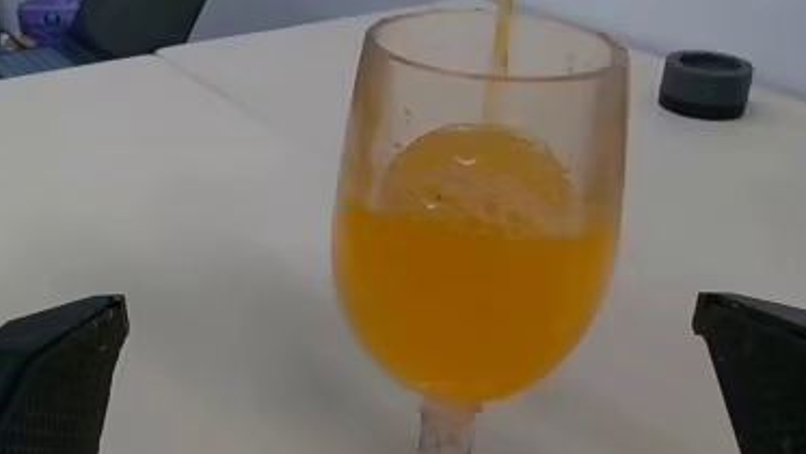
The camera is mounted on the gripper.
**Question:** What's the drink seen at <474, 262>'s width (mm)? Roughly is fine.
**Answer:** I'd estimate 63 mm.

**Question:** I'd like the distance from the camera to the drink seen at <474, 262>. In mm, please. Roughly is fine.
**Answer:** It's 182 mm away.

